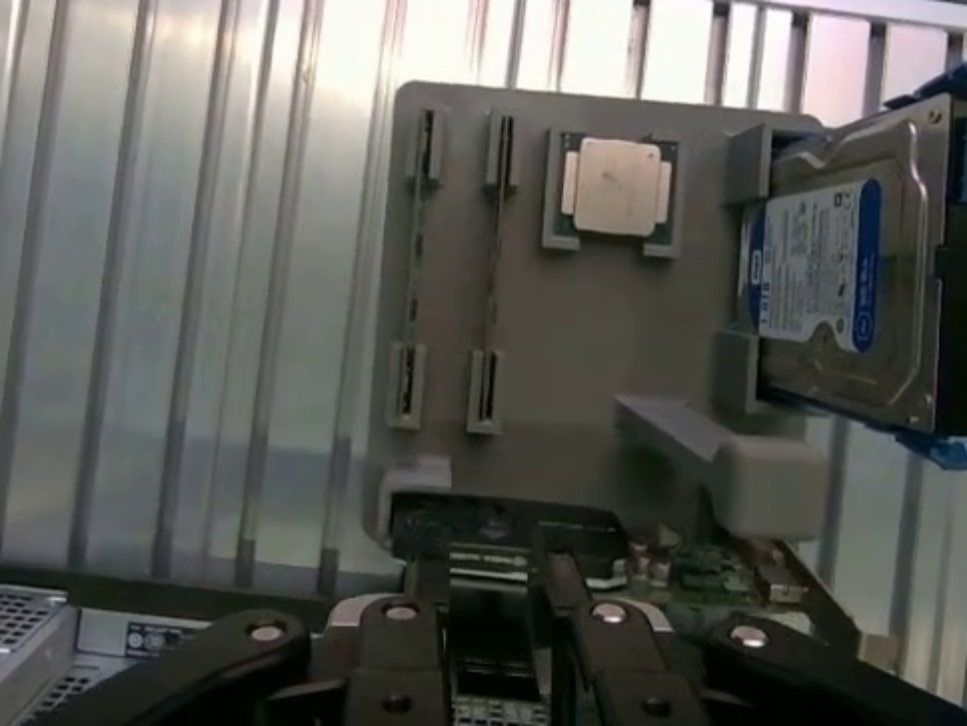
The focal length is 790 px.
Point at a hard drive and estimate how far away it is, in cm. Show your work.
Pixel: (876, 275)
Edges: (867, 421), (884, 113)
Size in the image = sqrt((884 - 867)**2 + (421 - 113)**2) = 308 px
Physical size ~ 10.2 cm
Distance from the camera = focal length * physical size / size in the image = 790 * 10.2 / 308 = 26.2 cm
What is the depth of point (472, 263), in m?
0.37
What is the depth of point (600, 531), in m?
0.32
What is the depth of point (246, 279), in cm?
37.7
